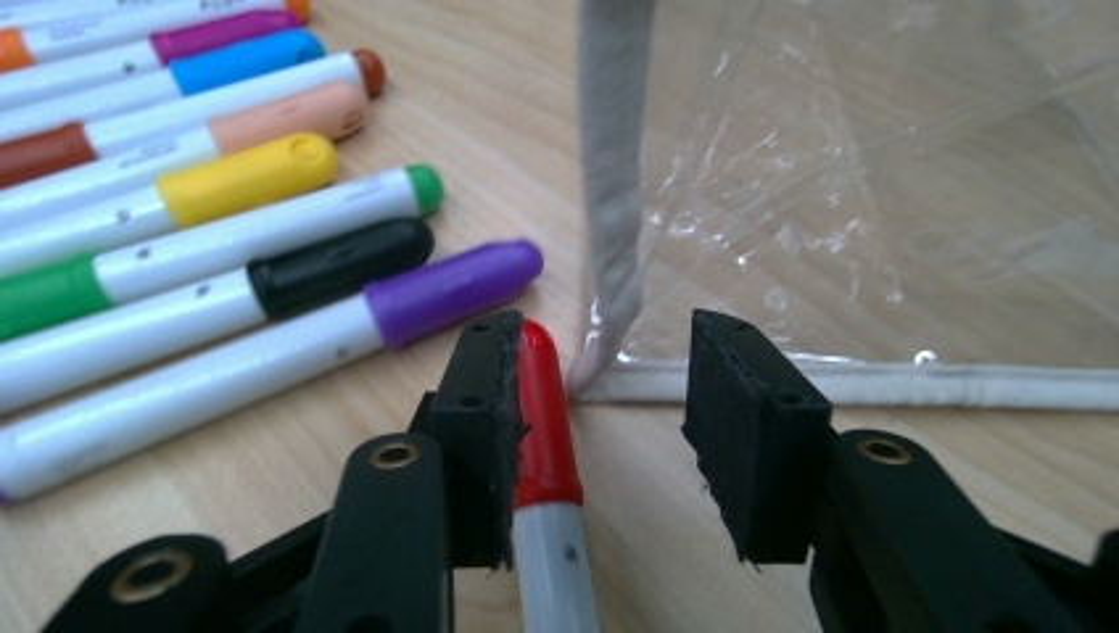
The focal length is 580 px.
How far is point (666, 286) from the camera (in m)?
0.17
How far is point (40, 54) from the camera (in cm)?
17.9
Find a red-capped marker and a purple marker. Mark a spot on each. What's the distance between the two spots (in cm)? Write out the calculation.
Red-capped marker: pixel (550, 547), depth ≈ 11.4 cm
Purple marker: pixel (83, 433), depth ≈ 12.3 cm
Gap across the image ≈ 10.3 cm
Depth gap = 12.3 - 11.4 = 0.9 cm
Total distance = √(gap across the image² + depth gap²) = √(10.3² + 0.9²) = 10.3 cm
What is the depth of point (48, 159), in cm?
15.7
